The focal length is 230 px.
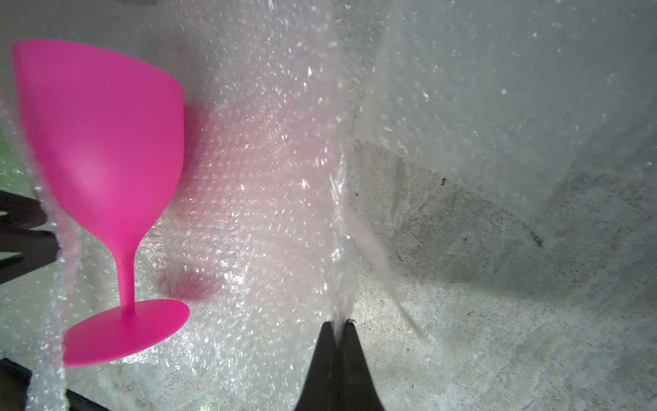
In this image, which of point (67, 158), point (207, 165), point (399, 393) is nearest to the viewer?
point (67, 158)

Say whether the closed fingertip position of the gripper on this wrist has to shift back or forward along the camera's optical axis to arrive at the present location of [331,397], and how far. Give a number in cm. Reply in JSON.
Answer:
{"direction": "back", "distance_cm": 3.3}

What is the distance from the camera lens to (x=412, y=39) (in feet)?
0.490

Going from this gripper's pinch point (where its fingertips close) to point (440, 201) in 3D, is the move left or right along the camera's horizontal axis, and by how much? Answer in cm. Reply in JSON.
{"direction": "right", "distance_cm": 6.9}

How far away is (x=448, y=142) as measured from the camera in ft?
0.478

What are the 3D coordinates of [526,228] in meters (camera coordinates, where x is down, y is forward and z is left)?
(0.014, 0.137, -0.116)

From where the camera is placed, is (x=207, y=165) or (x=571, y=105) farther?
(x=207, y=165)

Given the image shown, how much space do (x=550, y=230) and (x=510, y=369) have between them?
0.269 ft

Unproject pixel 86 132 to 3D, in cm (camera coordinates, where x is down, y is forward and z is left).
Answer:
(-3.6, 12.5, 13.4)

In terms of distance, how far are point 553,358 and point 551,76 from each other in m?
0.153

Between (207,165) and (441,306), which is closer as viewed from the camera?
(441,306)

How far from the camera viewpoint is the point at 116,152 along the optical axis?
13.3cm

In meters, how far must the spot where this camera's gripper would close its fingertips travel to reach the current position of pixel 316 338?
0.083

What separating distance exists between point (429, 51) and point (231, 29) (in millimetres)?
146

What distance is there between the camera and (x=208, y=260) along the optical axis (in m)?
0.182

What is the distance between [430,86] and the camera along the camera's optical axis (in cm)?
14.7

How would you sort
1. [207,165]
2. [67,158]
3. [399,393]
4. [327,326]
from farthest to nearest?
[207,165]
[399,393]
[67,158]
[327,326]

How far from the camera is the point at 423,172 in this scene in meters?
0.150

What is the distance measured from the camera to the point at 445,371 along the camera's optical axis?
14.9cm

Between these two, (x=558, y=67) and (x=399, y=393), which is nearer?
(x=558, y=67)

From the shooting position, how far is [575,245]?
13.1 centimetres

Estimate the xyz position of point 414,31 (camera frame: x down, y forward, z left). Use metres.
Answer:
(-0.104, 0.149, -0.053)

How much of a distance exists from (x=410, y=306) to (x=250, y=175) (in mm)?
140

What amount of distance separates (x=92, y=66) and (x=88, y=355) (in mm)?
150

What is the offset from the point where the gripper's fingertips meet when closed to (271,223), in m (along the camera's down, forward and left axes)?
(-0.038, 0.071, 0.044)

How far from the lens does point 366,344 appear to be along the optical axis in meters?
0.161

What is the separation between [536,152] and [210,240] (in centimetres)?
22.6
